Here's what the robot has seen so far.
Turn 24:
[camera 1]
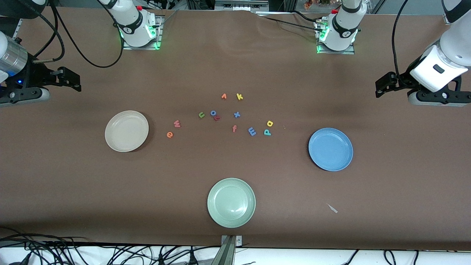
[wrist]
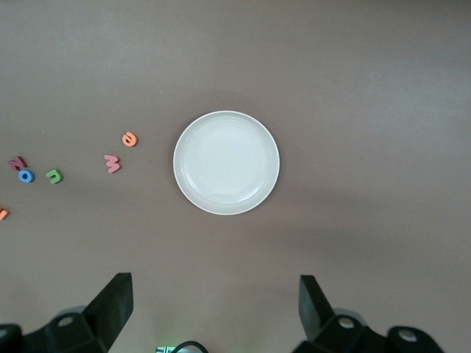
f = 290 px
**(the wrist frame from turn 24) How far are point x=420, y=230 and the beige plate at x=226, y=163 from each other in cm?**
Approx. 42.7cm

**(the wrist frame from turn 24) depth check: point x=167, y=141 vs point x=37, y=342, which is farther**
Point x=167, y=141

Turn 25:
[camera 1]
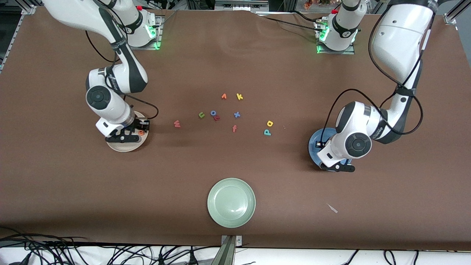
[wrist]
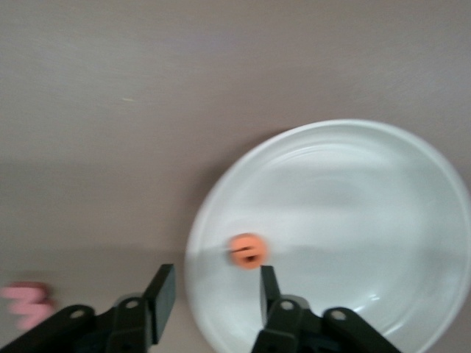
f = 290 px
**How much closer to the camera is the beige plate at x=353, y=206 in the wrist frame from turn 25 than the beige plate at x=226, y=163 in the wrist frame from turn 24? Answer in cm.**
34.4cm

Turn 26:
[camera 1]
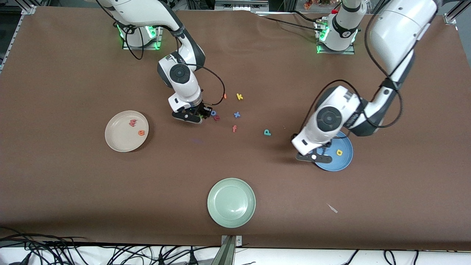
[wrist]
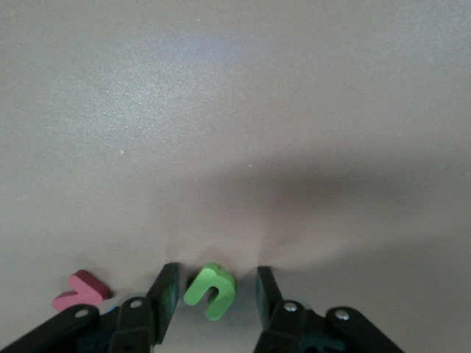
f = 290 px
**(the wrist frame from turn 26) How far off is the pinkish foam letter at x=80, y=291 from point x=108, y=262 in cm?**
Approx. 2.0cm

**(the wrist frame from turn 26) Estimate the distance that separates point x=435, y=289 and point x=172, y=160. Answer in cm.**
Approx. 15.7cm

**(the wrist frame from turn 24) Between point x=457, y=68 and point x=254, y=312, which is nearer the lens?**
Point x=457, y=68

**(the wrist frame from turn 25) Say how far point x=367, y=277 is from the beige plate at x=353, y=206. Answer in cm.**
Approx. 5.8cm

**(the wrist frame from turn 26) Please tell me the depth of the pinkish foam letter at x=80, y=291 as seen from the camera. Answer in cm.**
Approx. 15.3cm

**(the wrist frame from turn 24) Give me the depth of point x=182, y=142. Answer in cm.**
Approx. 52.5cm

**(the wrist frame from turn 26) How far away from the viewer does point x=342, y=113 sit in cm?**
Approx. 14.3cm

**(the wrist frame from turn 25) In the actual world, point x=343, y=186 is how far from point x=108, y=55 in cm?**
Approx. 18.5cm

